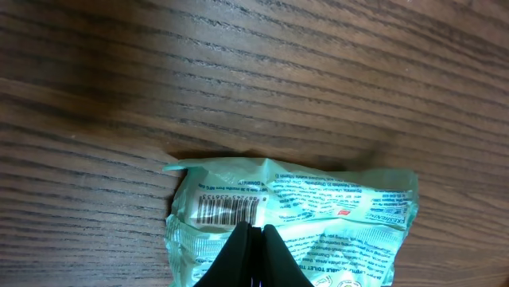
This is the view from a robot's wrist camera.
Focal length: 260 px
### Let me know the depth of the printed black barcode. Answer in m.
0.105

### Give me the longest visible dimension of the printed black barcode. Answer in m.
0.024

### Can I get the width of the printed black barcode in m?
0.011

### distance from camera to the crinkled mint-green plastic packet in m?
0.125

